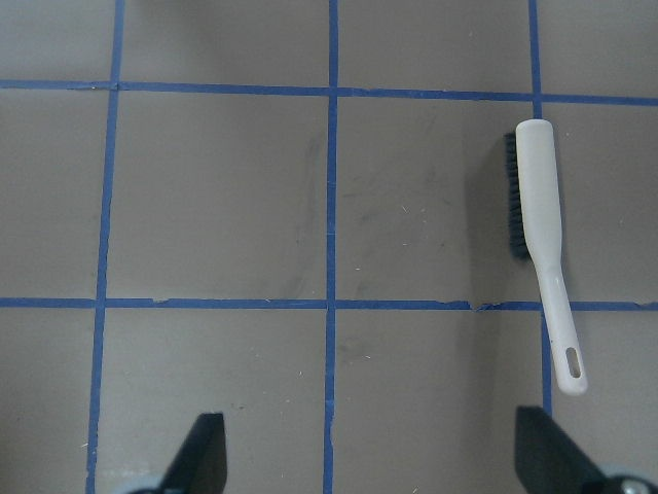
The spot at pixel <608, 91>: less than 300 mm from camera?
no
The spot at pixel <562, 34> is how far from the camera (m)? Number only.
0.553
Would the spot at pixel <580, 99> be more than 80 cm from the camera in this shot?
no
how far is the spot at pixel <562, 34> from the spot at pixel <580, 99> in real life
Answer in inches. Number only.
3.1
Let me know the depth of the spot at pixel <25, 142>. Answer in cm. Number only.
51.4
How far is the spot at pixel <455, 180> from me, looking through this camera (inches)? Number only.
21.0
